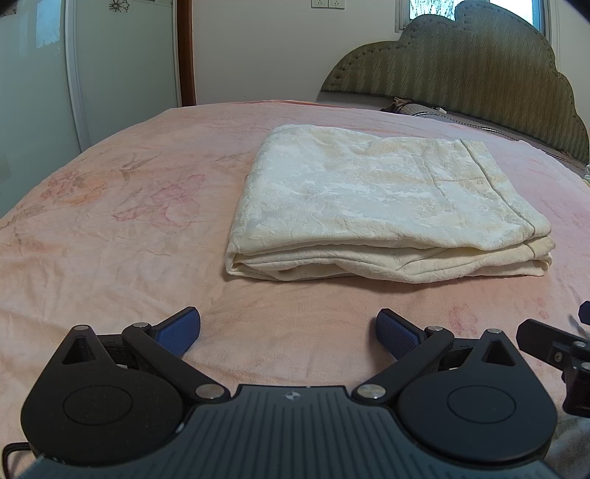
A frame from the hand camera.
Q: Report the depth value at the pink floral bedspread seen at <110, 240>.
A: Roughly 21 centimeters from the viewpoint.
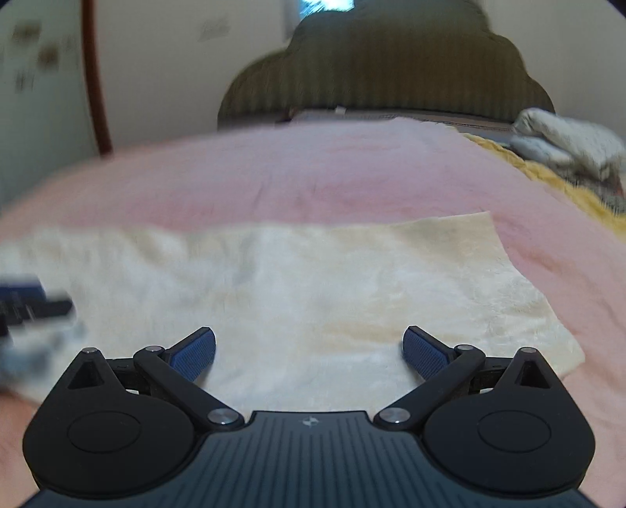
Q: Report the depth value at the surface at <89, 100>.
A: Roughly 118 centimeters from the viewpoint.
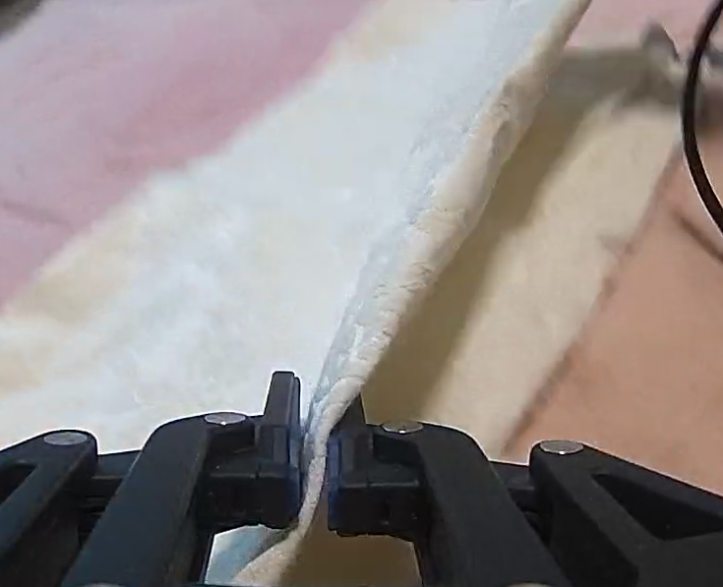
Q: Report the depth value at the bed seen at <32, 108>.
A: Roughly 47 centimeters from the viewpoint.
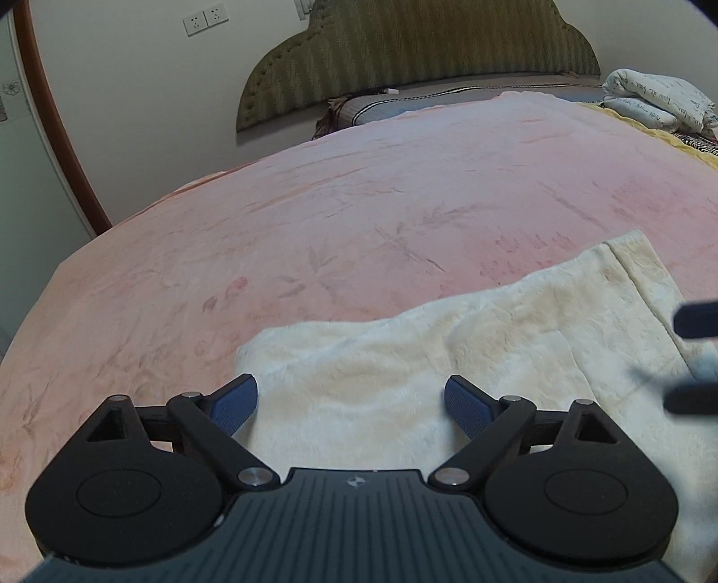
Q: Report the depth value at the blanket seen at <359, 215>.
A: Roughly 34 centimeters from the viewpoint.
